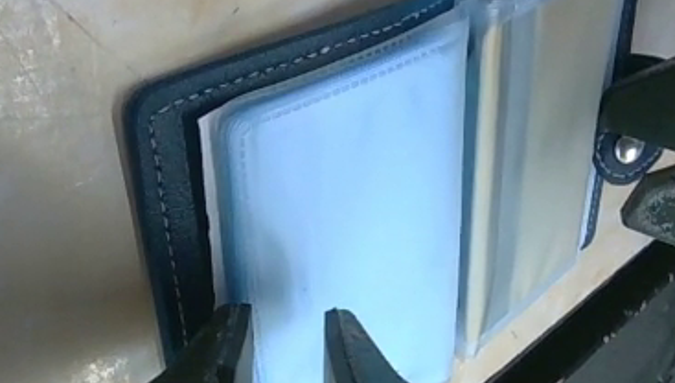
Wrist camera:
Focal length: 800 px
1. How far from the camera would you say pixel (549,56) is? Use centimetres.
19.1
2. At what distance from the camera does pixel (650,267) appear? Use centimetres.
34.7
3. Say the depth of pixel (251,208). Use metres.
0.136
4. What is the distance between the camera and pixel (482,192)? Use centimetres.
19.1
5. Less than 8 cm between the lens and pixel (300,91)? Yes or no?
No.
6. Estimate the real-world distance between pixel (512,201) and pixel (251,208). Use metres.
0.088
